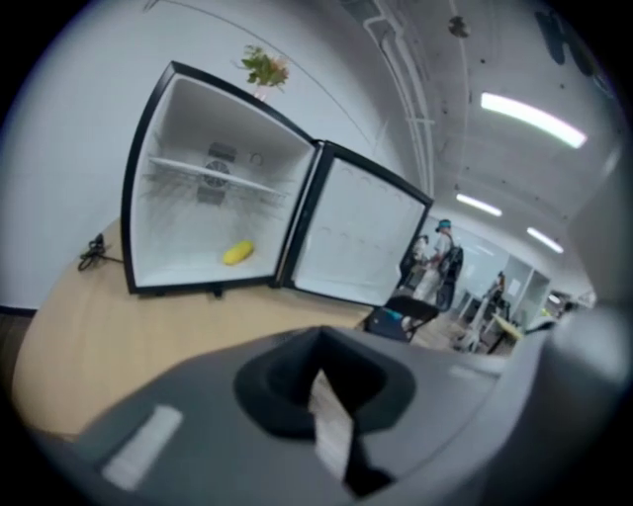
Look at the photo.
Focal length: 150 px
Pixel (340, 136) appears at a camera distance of one thousand two hundred fifty-eight millimetres.
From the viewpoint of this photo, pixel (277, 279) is four hundred sixty-three millimetres away.
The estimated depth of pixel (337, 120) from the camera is one thousand one hundred forty-five millimetres.
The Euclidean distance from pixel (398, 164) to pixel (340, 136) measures one thousand seven hundred ninety-seven millimetres.
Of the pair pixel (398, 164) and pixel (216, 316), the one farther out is pixel (398, 164).
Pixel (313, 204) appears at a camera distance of three hundred eighty-seven millimetres.
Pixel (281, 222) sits four hundred thirty-seven millimetres from the camera.
